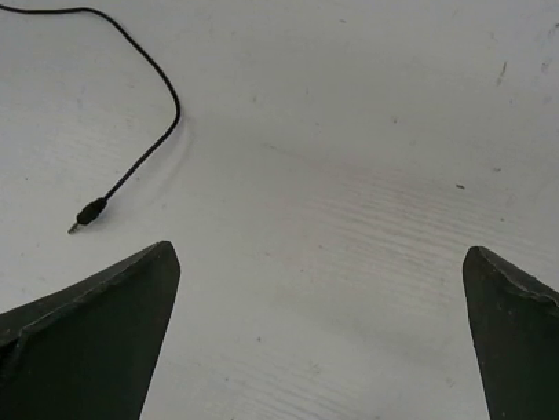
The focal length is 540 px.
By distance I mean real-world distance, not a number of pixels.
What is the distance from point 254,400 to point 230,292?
5.7 cm

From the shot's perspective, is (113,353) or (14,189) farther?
(14,189)

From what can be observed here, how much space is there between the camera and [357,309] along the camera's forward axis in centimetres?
28.2

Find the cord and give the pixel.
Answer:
(176,109)

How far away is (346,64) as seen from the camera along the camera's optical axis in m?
0.307

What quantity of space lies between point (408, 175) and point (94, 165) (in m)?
0.183

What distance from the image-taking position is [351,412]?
0.274 metres

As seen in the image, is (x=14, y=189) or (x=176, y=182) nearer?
(x=176, y=182)

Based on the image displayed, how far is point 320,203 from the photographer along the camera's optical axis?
0.972 feet

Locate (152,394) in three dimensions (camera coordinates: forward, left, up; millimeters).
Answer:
(298, 67, -98)

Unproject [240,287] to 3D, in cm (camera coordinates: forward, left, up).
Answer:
(29.8, 2.0, -4.2)

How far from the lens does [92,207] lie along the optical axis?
1.037 ft

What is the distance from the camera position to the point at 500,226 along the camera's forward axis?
273 mm

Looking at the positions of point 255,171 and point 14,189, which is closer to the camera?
point 255,171

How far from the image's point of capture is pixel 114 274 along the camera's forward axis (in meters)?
0.123

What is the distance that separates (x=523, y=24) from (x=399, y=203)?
4.92 inches

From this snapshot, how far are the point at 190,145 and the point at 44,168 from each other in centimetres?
9.0

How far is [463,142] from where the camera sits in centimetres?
28.5
